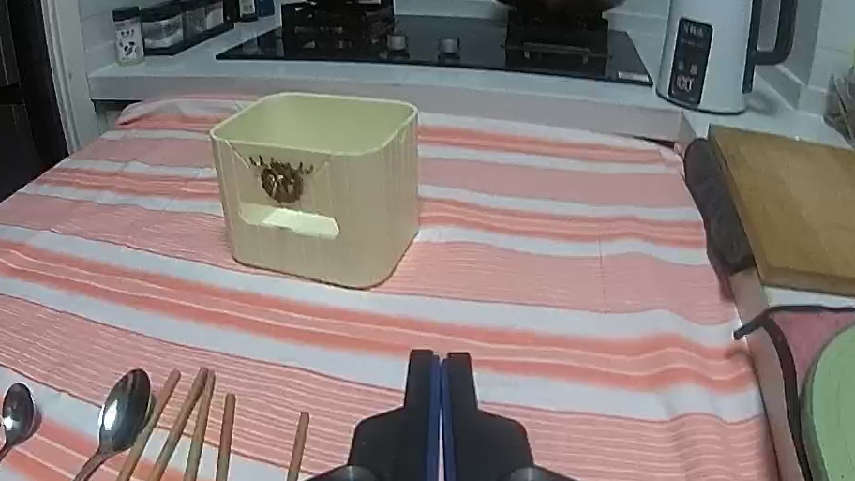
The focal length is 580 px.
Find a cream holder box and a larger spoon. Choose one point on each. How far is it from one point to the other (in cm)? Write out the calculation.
Cream holder box: at (320, 193), depth ~ 45.1 cm
Larger spoon: at (127, 413), depth ~ 32.8 cm
Offset across the image ~ 18.8 cm
Depth offset = 45.1 - 32.8 = 12.3 cm
Total distance = sqrt(offset across the image**2 + depth offset**2) = sqrt(18.8**2 + 12.3**2) = 22.5 cm
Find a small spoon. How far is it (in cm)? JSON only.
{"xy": [20, 413], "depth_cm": 31.3}
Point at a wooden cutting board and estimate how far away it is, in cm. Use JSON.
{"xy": [829, 212], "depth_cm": 44.6}
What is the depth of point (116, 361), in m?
0.39
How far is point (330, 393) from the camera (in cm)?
38.0
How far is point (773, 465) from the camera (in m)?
0.29
